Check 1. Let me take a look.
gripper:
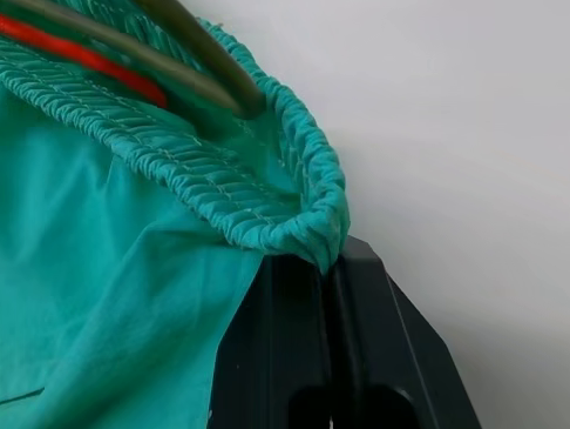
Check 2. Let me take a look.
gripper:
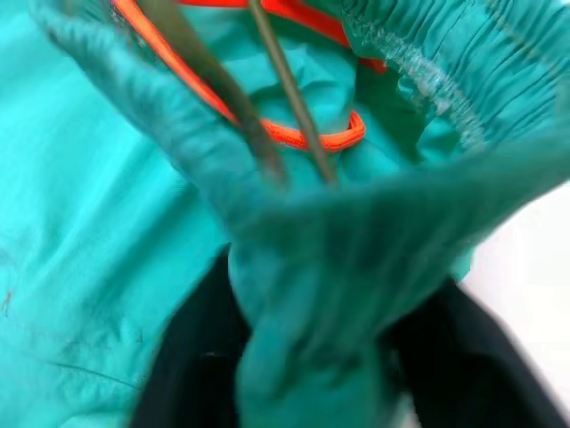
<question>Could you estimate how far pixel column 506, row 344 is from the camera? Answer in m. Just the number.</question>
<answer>0.066</answer>
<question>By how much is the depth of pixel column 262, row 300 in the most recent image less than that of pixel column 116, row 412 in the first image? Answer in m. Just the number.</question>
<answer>0.027</answer>
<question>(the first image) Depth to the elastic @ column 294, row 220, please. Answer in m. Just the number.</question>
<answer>0.073</answer>
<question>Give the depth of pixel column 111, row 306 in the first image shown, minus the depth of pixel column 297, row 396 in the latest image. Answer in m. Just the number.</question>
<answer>0.033</answer>
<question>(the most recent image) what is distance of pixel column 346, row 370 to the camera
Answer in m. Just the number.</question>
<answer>0.063</answer>
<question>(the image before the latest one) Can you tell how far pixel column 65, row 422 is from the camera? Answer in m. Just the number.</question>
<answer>0.093</answer>
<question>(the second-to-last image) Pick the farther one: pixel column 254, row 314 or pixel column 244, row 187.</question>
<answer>pixel column 244, row 187</answer>
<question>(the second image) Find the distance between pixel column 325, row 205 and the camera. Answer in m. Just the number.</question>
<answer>0.075</answer>
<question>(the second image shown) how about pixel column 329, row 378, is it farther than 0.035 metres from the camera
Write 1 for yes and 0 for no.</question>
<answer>1</answer>
